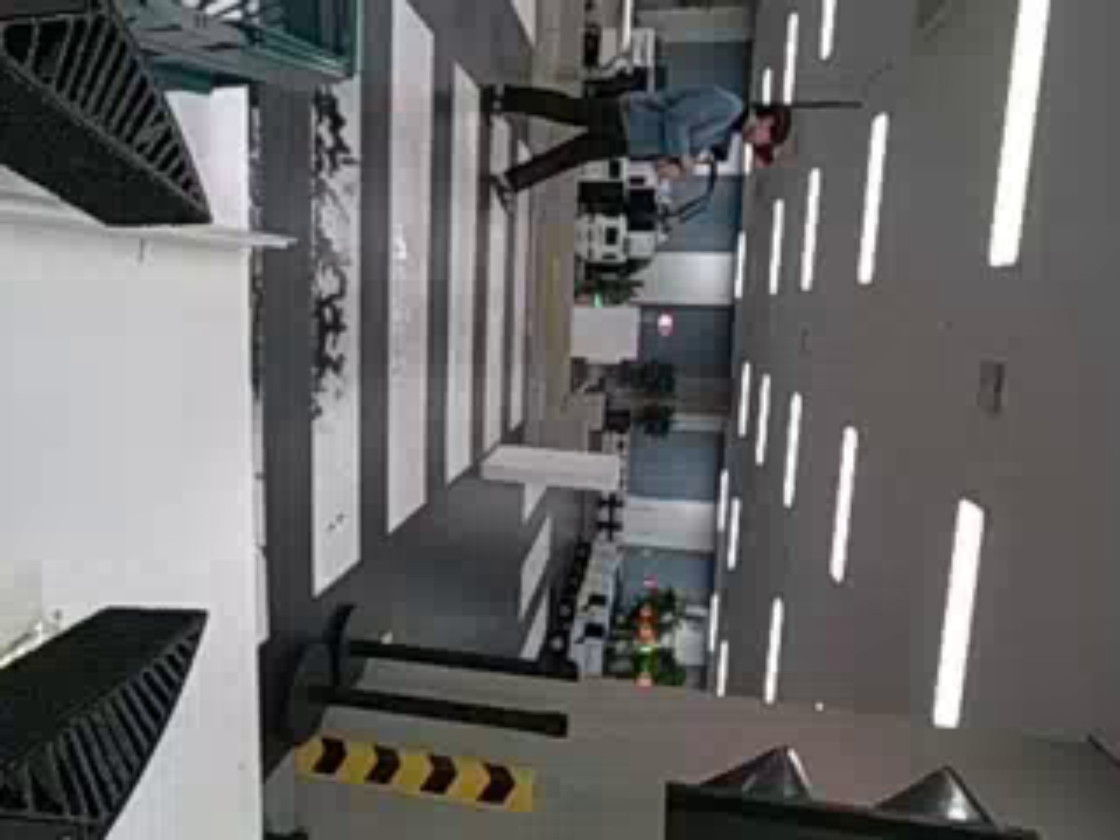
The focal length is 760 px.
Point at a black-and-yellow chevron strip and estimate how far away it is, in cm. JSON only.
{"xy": [474, 782], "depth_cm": 238.4}
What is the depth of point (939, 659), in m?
3.974
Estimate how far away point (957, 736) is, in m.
2.667
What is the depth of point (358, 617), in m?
2.986
